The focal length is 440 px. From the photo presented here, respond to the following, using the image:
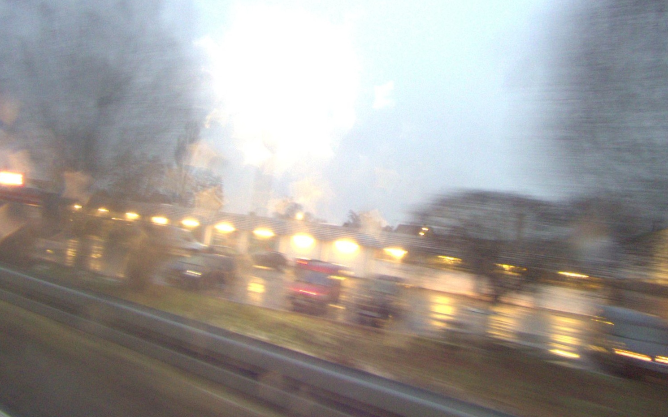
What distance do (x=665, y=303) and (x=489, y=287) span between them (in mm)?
10572

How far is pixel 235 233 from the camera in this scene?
165 feet

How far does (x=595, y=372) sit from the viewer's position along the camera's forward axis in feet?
42.3

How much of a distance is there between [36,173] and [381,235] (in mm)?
36355

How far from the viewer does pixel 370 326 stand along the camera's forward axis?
50.2 ft

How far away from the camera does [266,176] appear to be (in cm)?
1616

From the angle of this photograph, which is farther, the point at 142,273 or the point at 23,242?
the point at 23,242

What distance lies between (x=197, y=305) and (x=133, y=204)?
7.18 m

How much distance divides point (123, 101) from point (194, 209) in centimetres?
4520

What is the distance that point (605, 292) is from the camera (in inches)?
454

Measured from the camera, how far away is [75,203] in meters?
9.34

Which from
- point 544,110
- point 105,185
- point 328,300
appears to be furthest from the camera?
point 328,300

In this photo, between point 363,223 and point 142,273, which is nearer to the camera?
point 142,273

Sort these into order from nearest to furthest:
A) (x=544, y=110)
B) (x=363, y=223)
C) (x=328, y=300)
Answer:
1. (x=544, y=110)
2. (x=328, y=300)
3. (x=363, y=223)

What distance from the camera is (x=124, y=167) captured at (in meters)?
9.60

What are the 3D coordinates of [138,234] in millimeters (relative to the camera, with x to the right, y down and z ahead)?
(-7589, 966, 16793)

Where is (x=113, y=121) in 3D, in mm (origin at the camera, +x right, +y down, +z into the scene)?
(-4228, -1602, 8419)

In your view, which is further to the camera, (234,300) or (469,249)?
(234,300)

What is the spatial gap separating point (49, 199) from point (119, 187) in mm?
1390

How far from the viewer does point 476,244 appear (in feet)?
47.2

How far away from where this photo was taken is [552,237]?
1484 centimetres

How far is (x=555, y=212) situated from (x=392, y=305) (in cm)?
1054

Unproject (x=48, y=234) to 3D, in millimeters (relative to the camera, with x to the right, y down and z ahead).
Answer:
(-6229, 538, 9383)
